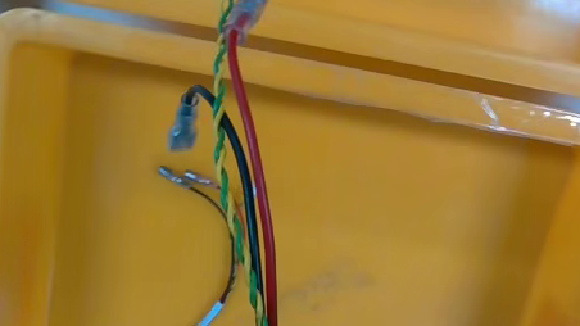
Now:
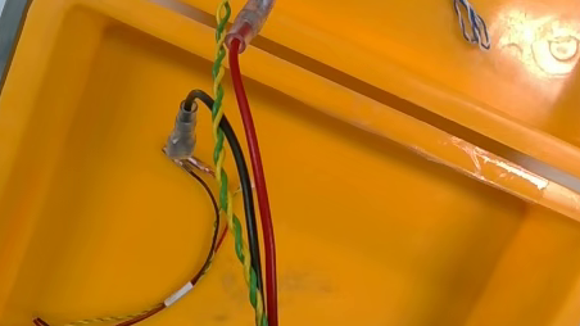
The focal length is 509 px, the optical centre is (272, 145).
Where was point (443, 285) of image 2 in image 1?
[494, 254]
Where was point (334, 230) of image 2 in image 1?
[359, 218]
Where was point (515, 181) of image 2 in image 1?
[542, 124]
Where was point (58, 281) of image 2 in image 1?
[88, 325]
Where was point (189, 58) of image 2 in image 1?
[163, 70]
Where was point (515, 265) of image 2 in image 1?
[571, 216]
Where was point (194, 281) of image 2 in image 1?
[222, 300]
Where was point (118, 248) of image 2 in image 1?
[139, 280]
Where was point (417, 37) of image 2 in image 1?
out of view
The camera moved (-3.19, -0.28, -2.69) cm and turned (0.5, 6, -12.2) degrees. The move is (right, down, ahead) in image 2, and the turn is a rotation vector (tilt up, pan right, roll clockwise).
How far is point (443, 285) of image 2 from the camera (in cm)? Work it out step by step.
Match in image 1: (494, 254)
Lens distortion: small
With the camera's turn undone = (494, 254) rotated by (-0.5, -6, 12.2) degrees = (407, 292)
Shift in x = 407 - 443 = -36 px
Pixels from centre = 407 - 272 = 135 px
Depth = (focal length * move right - pixels from centre * move ahead) / shift = (509 * (-3.19) - 135 * (-2.69)) / (-36) = (-1623.71 - (-363.15)) / (-36) = -1260.56 / (-36) = 35.0 cm
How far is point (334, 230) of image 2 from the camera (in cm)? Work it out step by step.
Match in image 1: (359, 218)
Lens distortion: small
With the camera's turn undone = (359, 218) rotated by (-0.5, -6, 12.2) degrees = (288, 233)
Shift in x = 288 - 334 = -46 px
Pixels from centre = 288 - 272 = 16 px
Depth = (focal length * move right - pixels from centre * move ahead) / shift = (509 * (-3.19) - 16 * (-2.69)) / (-46) = (-1623.71 - (-43.04)) / (-46) = -1580.67 / (-46) = 34.4 cm
